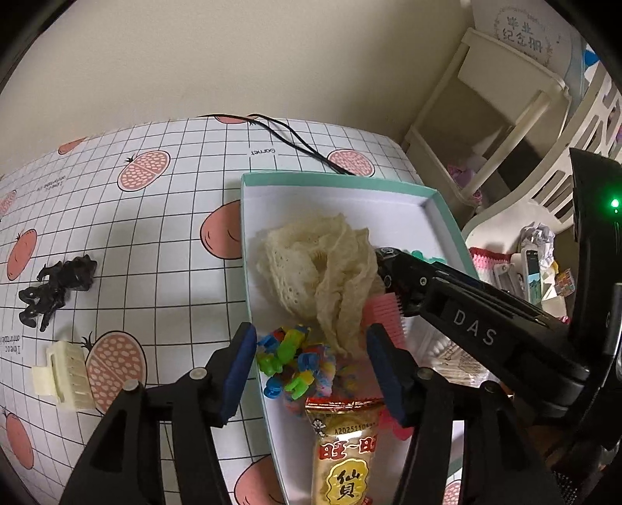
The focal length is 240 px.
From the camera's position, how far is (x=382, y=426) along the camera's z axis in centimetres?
13.6

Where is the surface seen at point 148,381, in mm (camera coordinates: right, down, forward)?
(-114, 81, 127)

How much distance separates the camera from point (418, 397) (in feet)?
0.212

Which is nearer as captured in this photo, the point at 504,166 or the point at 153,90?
the point at 153,90

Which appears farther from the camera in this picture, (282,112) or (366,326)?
(282,112)

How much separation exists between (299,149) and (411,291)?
220mm

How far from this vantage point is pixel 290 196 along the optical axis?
22.3cm

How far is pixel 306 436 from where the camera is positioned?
0.137 m

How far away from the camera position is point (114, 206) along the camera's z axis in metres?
0.176

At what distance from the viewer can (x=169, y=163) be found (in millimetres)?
216

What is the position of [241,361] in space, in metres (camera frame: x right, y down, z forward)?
(-0.027, 0.037, 0.087)

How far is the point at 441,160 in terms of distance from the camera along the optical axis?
466 mm

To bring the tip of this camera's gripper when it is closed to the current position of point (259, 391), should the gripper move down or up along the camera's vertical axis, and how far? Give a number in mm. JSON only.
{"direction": "down", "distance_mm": 48}

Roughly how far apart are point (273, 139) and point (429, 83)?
0.336 m

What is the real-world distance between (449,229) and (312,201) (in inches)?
6.42

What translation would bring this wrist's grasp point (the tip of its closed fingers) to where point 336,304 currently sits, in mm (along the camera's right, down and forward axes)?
(16, -12, 11)

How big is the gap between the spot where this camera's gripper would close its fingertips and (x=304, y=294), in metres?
0.026

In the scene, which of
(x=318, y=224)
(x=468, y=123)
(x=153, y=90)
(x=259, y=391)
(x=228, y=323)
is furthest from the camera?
(x=468, y=123)

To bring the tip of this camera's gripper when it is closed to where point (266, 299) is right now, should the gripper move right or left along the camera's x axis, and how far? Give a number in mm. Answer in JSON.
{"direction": "left", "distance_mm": 32}

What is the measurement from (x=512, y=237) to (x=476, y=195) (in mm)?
107

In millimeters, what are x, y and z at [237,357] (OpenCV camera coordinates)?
(-28, 35, 84)

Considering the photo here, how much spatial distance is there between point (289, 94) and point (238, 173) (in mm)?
219

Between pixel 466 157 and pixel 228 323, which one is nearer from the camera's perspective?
pixel 228 323

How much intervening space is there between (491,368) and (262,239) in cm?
18.2

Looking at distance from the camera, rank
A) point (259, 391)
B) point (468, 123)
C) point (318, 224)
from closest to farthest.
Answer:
point (259, 391) → point (318, 224) → point (468, 123)

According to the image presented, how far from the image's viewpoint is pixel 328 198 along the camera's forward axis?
23.4 centimetres

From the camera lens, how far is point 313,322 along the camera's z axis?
6.03 inches
